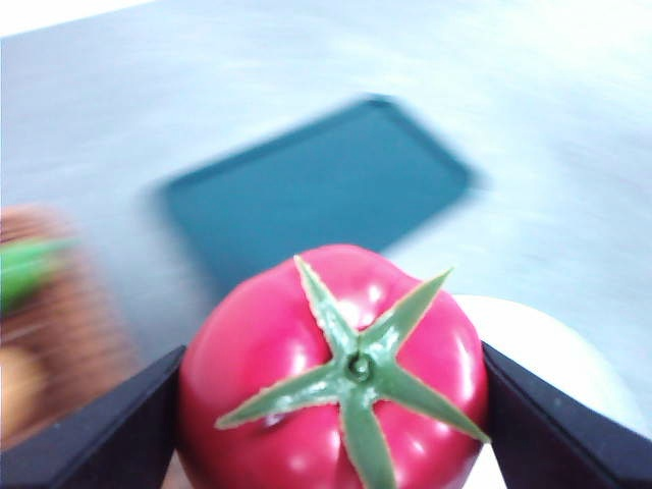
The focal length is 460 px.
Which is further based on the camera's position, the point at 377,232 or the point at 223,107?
the point at 223,107

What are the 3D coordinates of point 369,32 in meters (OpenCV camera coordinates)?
(0.045, -0.268, 0.584)

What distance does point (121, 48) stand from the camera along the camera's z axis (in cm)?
50.7

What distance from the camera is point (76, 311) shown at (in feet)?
0.88

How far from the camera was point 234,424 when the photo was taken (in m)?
0.08

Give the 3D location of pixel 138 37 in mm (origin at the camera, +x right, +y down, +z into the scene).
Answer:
(-219, -233, 522)

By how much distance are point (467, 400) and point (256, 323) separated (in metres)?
0.04

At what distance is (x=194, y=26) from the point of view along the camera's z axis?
1.793 feet

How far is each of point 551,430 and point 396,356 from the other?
3.0 cm

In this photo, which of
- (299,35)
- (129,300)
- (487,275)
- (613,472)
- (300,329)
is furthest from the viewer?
(299,35)

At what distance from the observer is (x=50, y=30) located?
0.51 m

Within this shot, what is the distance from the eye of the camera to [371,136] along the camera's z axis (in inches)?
18.52

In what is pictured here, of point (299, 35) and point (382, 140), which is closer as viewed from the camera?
point (382, 140)

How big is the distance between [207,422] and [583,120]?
56.6 cm

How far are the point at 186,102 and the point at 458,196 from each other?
0.29 m

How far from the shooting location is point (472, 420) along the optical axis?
0.312 feet

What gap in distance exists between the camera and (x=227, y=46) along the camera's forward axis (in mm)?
532
